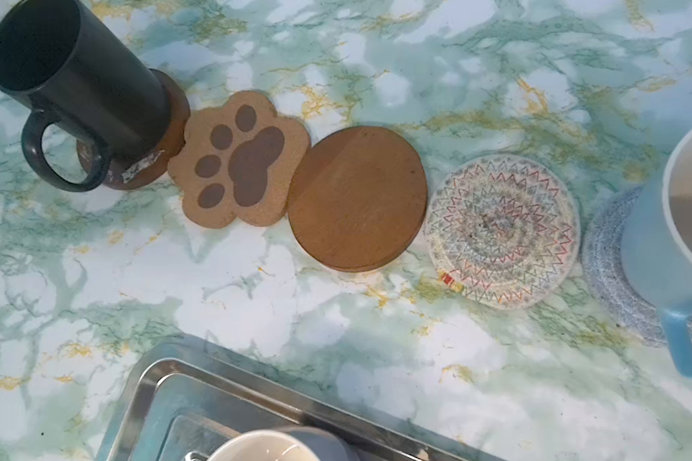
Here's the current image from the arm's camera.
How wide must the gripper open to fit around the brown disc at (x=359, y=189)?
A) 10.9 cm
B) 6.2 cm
A) 10.9 cm
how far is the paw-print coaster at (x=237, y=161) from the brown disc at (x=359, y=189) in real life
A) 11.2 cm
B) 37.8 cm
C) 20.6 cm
A) 11.2 cm
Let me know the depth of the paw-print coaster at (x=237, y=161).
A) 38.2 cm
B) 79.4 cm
A) 38.2 cm
